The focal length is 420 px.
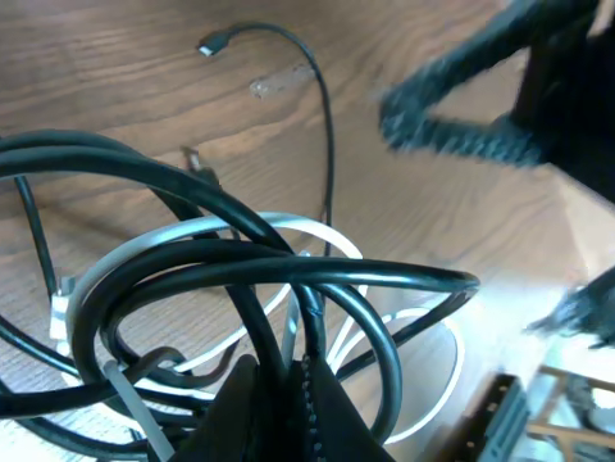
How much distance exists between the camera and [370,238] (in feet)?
1.38

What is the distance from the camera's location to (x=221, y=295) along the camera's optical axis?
1.004 ft

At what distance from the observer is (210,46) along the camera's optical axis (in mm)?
322

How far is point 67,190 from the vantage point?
0.24 meters

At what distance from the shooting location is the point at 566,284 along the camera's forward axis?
73.1cm

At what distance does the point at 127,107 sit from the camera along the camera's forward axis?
27.5 centimetres

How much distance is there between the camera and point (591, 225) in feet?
2.51

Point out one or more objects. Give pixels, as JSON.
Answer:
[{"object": "white cable", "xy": [172, 235]}, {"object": "coiled black cable", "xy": [49, 148]}]

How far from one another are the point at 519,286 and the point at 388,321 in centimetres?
29.6

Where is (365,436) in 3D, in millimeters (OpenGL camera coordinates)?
(8, -30, -62)

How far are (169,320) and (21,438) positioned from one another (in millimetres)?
103

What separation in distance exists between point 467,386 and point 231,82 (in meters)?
0.43

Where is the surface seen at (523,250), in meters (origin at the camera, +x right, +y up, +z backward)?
(0.320, -0.030, -0.636)

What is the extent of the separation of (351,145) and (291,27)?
0.12 m

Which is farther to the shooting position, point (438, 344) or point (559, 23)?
point (438, 344)

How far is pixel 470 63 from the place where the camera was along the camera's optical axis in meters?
0.13

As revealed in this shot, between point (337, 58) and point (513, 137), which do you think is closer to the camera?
point (513, 137)

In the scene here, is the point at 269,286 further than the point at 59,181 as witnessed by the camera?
Yes
